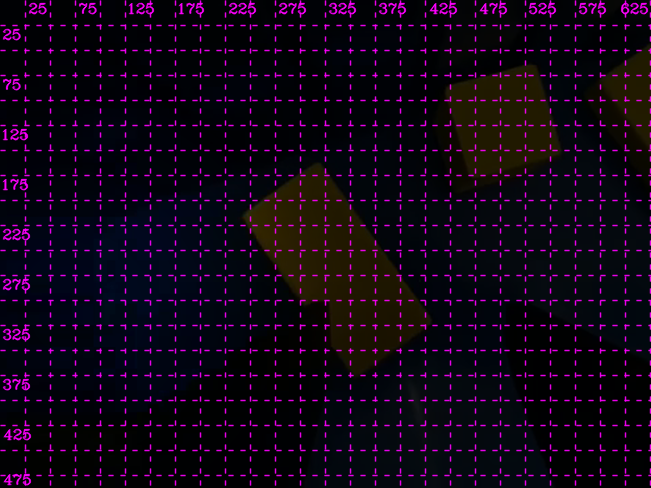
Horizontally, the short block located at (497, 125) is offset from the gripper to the right.
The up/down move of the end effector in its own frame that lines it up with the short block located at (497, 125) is 1.8 in up.
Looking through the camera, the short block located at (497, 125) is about 4.9 in away.
